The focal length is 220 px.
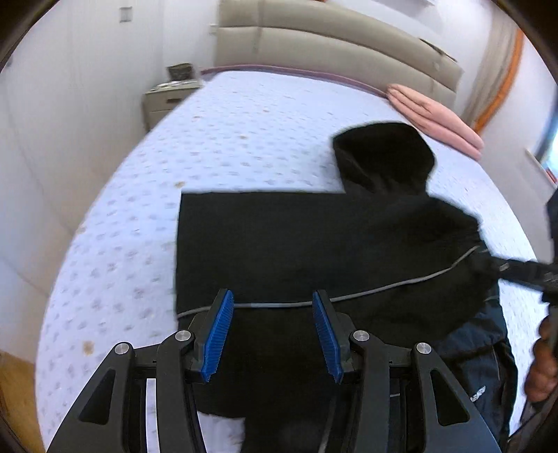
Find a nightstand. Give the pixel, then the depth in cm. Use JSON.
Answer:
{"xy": [167, 98], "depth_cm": 119.3}

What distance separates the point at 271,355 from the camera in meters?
0.151

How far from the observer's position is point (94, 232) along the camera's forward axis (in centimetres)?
26.2

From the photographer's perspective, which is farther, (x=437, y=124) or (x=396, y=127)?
(x=437, y=124)

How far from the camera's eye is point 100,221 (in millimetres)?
278

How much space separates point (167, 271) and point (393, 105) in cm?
161.6

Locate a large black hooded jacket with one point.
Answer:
[314, 244]

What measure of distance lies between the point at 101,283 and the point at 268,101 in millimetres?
787

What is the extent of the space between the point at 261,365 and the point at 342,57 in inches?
70.12

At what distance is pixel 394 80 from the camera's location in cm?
117.2

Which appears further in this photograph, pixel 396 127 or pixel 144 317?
pixel 396 127

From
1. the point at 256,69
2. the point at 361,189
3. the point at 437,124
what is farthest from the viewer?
the point at 256,69

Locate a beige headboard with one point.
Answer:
[331, 38]

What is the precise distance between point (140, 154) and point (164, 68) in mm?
1743

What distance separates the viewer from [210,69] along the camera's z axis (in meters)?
1.127

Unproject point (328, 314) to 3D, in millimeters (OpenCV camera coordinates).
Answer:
(23, 36, 93)

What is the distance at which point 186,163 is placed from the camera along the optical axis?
1.312 feet

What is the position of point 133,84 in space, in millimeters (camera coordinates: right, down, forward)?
(-1090, -1141, 1037)

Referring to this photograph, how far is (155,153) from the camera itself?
415 millimetres

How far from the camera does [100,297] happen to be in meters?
0.207

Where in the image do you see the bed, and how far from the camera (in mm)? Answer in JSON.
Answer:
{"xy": [226, 139], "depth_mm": 477}
